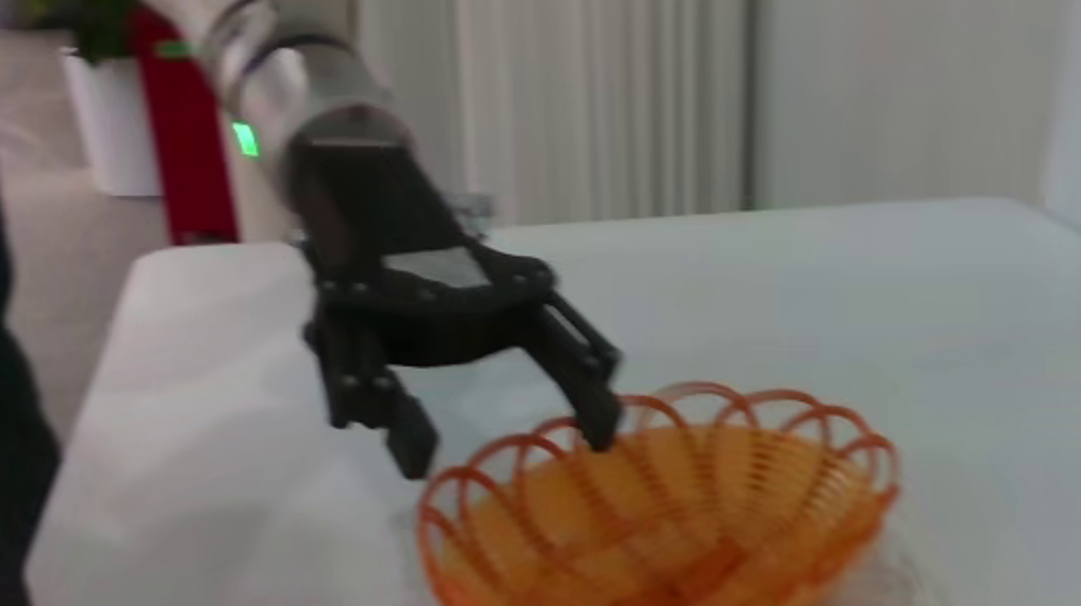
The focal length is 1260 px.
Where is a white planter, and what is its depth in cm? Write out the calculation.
Location: (107, 90)
Edge pixels: (100, 63), (127, 195)
Apparent span = √((127 - 100)² + (195 - 63)²) = 135 px
Actual span ≈ 32.8 cm
Depth = focal length × actual span / apparent span = 1260 × 32.8 / 135 = 306.1 cm
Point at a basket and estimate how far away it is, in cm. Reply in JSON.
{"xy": [619, 579], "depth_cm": 45.3}
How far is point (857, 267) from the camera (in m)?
0.79
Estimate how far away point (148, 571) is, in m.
0.46
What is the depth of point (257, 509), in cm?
50.5
